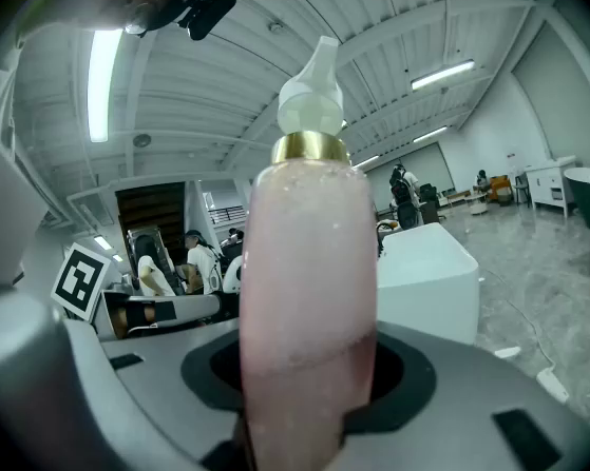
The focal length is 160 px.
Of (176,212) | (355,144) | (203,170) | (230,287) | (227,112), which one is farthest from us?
(355,144)

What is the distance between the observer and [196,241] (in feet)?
6.058

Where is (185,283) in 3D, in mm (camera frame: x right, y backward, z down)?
(-1564, -2000, 678)

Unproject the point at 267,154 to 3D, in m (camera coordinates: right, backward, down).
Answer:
(-0.620, -3.301, -1.784)

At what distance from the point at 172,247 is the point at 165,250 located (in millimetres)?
1619

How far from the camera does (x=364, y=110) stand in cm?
254.2

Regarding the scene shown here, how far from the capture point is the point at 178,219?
310.9 centimetres

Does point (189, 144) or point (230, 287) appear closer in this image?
point (230, 287)

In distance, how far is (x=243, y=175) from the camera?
332.6 cm

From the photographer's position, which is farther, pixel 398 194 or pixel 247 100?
pixel 398 194

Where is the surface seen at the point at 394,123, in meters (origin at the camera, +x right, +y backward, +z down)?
(2.540, -3.238, -2.966)

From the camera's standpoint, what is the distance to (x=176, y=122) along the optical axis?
1562 millimetres

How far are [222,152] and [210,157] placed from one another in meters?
0.235

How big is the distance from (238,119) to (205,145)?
715mm

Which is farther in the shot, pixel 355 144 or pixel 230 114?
pixel 355 144

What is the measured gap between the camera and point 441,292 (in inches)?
25.27

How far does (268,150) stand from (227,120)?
128.9 cm

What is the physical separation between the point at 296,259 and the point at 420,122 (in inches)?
232.31

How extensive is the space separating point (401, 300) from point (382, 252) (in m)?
0.781

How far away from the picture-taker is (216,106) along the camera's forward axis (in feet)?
5.373

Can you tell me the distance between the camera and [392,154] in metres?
5.200

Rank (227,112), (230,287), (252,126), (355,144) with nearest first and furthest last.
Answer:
(230,287), (227,112), (252,126), (355,144)

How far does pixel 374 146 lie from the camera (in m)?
4.535
